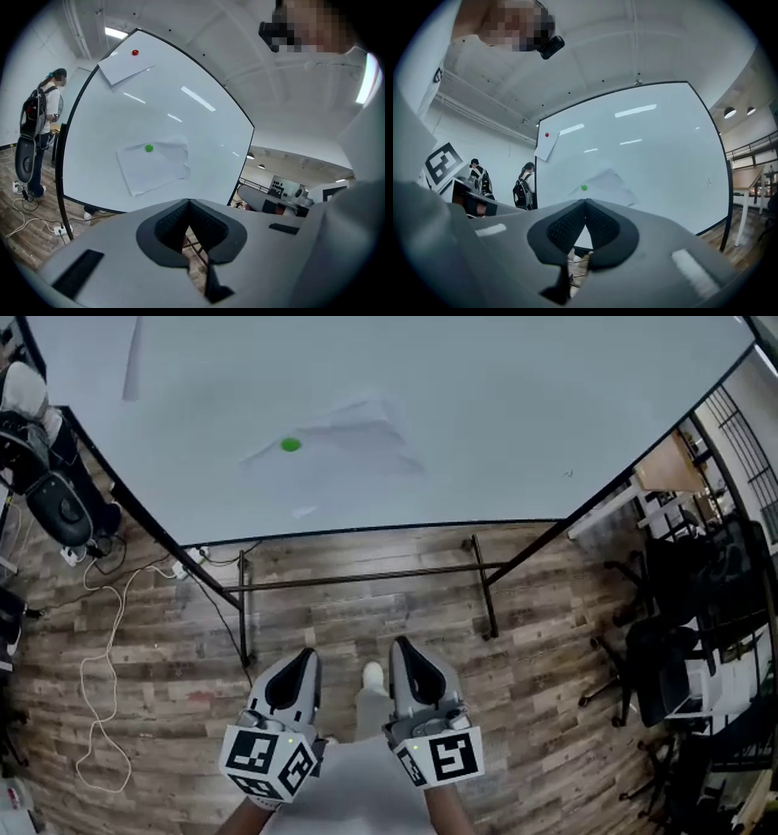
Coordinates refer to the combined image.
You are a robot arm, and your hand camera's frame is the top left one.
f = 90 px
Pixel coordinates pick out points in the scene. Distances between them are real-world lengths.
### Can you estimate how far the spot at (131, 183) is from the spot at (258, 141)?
328.8 centimetres

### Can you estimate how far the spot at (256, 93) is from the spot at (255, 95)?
10.6 centimetres

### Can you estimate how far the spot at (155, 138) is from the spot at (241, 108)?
64.5 centimetres

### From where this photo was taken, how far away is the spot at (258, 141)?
252.9 centimetres

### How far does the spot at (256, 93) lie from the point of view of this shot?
186.7 centimetres

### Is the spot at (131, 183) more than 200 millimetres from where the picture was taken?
Yes

